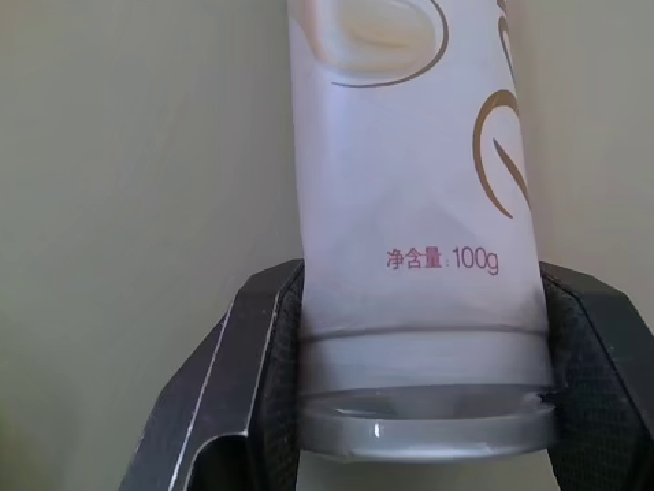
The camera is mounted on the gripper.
Work out how far the tube at (400, 131) is from pixel (229, 428). Give it in inches. No need to be exact. Answer in a sentence. -> A straight line from the tube at (400, 131) to pixel (229, 428) would be 2 inches long.
Distance from camera: which is greater, pixel (229, 428) or the tube at (400, 131)? Answer in a sentence. -> Of pixel (229, 428) and the tube at (400, 131), the more distant from the viewpoint is the tube at (400, 131).
Camera-to-pixel (333, 391) range in inches? No need to be exact. Answer in a sentence. -> In camera coordinates, pixel (333, 391) has a depth of 3 inches.
depth of pixel (80, 443)
Give it in inches. No need to be exact. Answer in a sentence. -> The depth of pixel (80, 443) is 4 inches.
